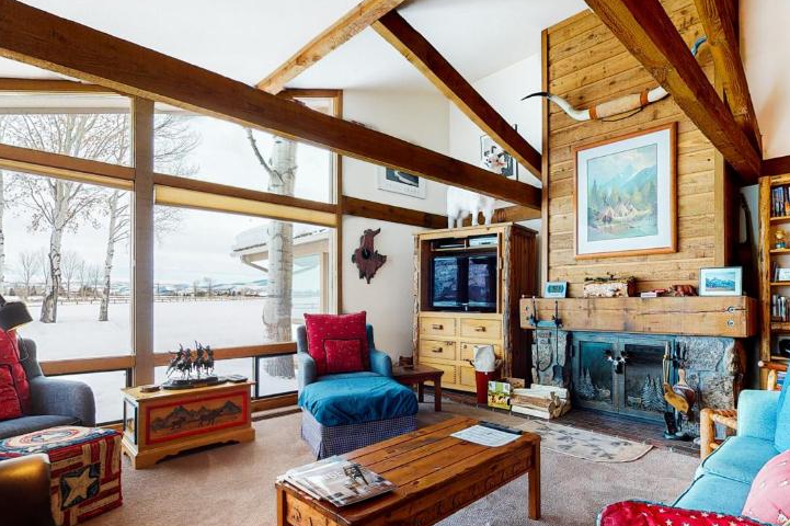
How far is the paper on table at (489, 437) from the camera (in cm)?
222.3
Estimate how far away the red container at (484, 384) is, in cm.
455.9
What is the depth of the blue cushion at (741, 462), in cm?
186.2
